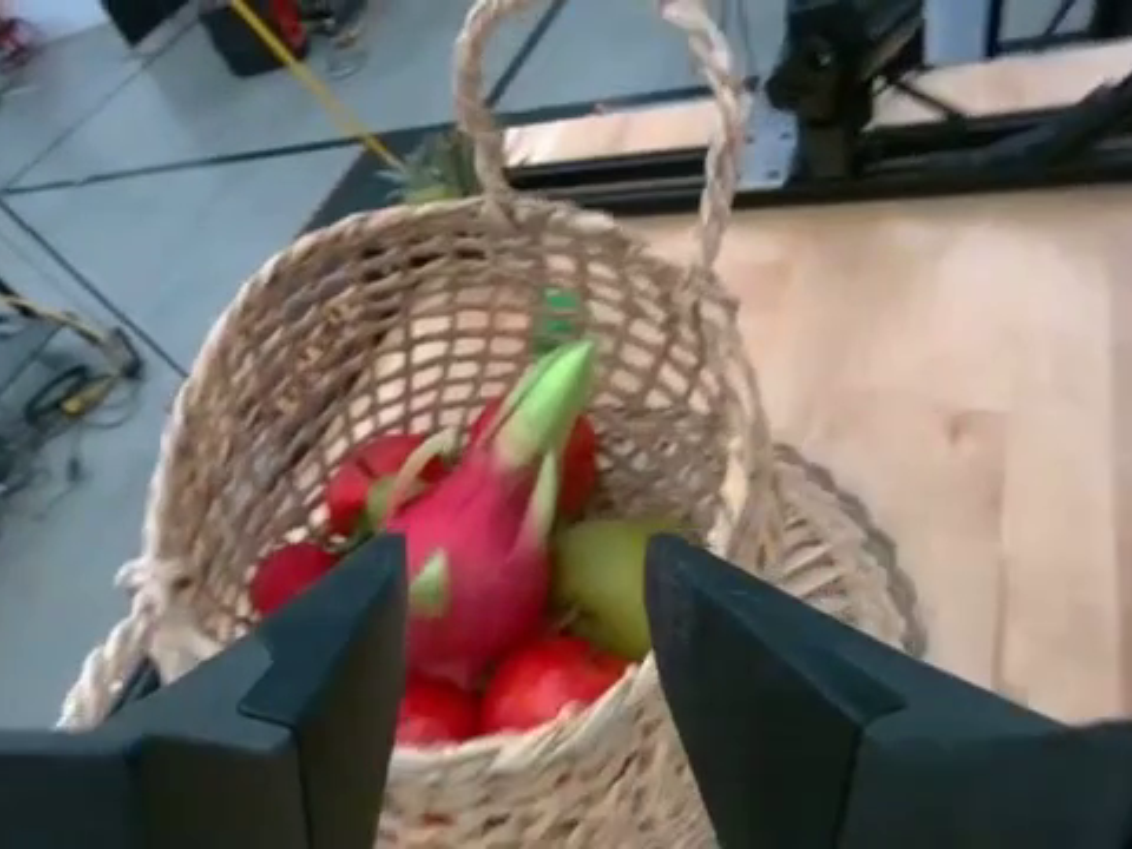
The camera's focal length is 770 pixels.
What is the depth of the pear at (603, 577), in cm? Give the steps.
Physical size: about 6.3 cm
Opposite edges: (595, 642), (611, 519)
Size in the image = sqrt((611 - 595)^2 + (642 - 519)^2) = 124 px
Depth = focal length * physical size / size in the image = 770 * 6.3 / 124 = 39.1 cm
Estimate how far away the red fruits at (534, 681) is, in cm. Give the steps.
Physical size: about 6.4 cm
Opposite edges: (482, 704), (605, 651)
Size in the image = sqrt((605 - 482)^2 + (704 - 651)^2) = 134 px
Depth = focal length * physical size / size in the image = 770 * 6.4 / 134 = 36.8 cm
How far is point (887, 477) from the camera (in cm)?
43.8
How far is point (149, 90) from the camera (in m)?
4.766
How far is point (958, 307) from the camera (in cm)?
49.2
